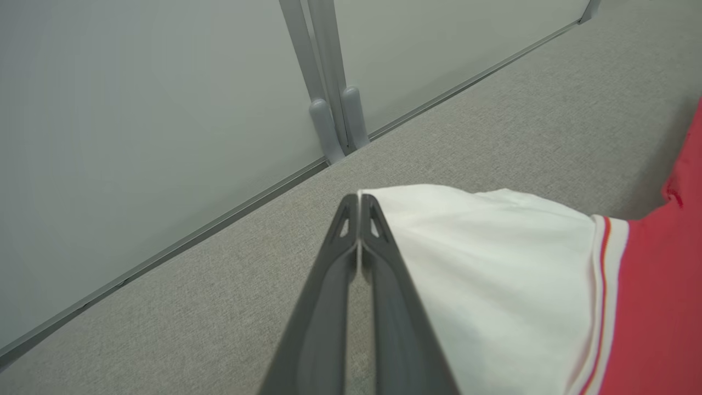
closest to lens, the spot at pixel x=367, y=35 or the grey post near x=323, y=111 - the spot at pixel x=367, y=35
closest to lens, the spot at pixel x=145, y=95 or the spot at pixel x=611, y=85 - the spot at pixel x=611, y=85
closest to lens, the spot at pixel x=61, y=242 or the spot at pixel x=253, y=273 - the spot at pixel x=253, y=273
